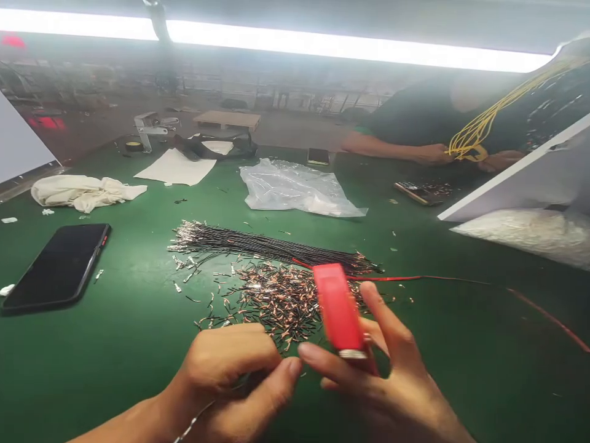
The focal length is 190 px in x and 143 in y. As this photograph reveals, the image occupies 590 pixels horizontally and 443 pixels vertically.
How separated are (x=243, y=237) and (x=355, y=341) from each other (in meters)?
0.260

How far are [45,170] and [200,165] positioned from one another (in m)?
0.393

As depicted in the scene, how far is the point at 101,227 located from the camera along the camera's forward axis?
26.3 centimetres

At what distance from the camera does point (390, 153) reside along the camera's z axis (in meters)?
0.807

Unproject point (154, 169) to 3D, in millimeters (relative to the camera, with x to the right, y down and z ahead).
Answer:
(-382, -191, 458)

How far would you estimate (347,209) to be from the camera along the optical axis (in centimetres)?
44.2

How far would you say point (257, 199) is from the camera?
41.7 centimetres

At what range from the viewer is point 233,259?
30.2 centimetres

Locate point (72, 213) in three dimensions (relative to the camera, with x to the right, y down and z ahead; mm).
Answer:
(-429, -21, 286)

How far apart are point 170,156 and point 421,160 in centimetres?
84.2

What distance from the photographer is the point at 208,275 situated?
10.53 inches

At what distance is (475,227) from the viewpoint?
0.508 m

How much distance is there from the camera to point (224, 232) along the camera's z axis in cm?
32.9

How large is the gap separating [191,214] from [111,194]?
0.572 feet

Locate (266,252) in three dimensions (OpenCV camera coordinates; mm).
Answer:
(-48, 69, 325)

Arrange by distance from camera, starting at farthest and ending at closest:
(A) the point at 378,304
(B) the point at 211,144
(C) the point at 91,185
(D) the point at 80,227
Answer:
(B) the point at 211,144 > (C) the point at 91,185 > (D) the point at 80,227 > (A) the point at 378,304

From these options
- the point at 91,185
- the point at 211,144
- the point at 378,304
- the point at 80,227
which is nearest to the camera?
the point at 378,304

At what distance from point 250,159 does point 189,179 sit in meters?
0.242

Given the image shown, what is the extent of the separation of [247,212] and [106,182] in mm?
316

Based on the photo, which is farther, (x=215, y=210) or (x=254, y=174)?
(x=254, y=174)

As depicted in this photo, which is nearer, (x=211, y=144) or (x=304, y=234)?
(x=304, y=234)

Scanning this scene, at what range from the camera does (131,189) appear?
36.1 centimetres

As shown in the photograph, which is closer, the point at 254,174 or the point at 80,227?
the point at 80,227
